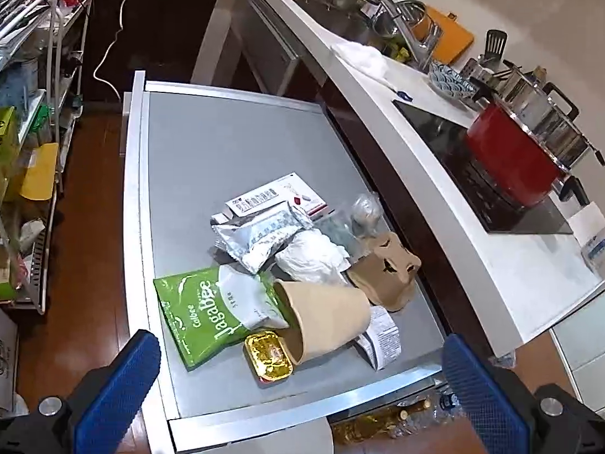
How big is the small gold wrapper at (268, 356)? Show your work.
True span ≈ 4.9 cm
Edges: (257, 332), (279, 380)
Apparent span = sqrt((279 - 257)^2 + (380 - 332)^2) = 53 px
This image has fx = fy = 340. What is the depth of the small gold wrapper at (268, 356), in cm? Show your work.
Distance from the camera = focal length * true span / apparent span = 340 * 4.9 / 53 = 31.4 cm
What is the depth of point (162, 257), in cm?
33.2
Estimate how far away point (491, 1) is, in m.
0.808
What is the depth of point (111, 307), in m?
0.934
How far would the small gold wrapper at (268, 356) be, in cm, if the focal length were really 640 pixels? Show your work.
Distance from the camera = focal length * true span / apparent span = 640 * 4.9 / 53 = 59.2 cm
